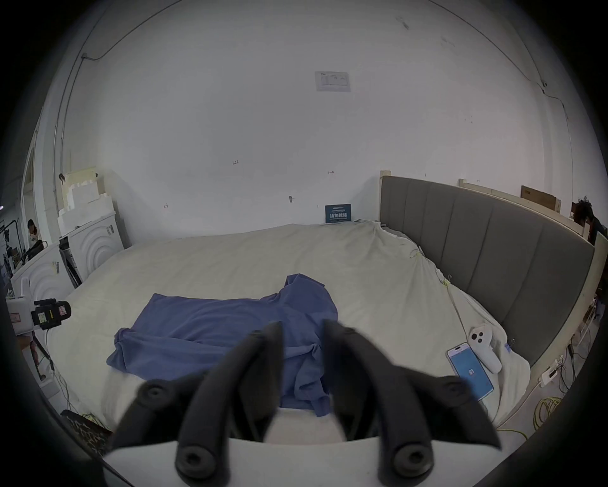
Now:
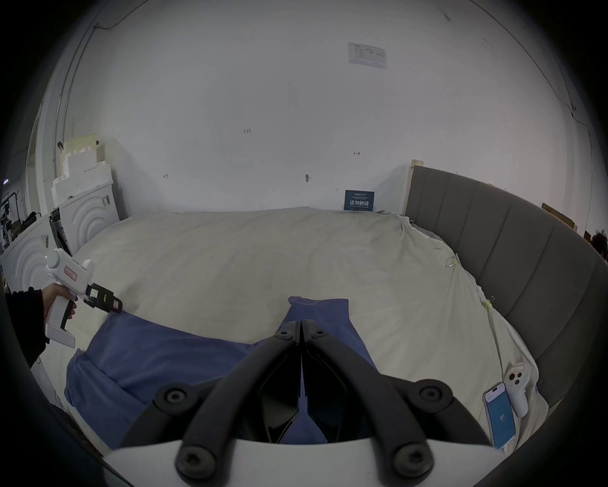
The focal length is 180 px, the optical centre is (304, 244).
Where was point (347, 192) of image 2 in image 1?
[326, 207]
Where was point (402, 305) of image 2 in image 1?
[367, 289]
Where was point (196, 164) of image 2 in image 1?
[193, 194]
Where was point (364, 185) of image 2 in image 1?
[341, 199]
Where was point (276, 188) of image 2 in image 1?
[265, 210]
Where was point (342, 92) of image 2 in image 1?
[313, 119]
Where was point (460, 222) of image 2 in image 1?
[420, 219]
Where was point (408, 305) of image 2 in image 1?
[372, 289]
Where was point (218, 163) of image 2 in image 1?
[212, 192]
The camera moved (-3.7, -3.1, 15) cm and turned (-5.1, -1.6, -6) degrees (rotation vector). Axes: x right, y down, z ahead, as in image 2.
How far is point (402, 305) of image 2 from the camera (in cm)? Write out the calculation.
In image 1: (367, 289)
Lens distortion: too large to triangulate
Depth ≈ 36.2 cm
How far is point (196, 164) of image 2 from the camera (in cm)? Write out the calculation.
In image 1: (193, 194)
Lens distortion: too large to triangulate
Depth ≈ 92.7 cm
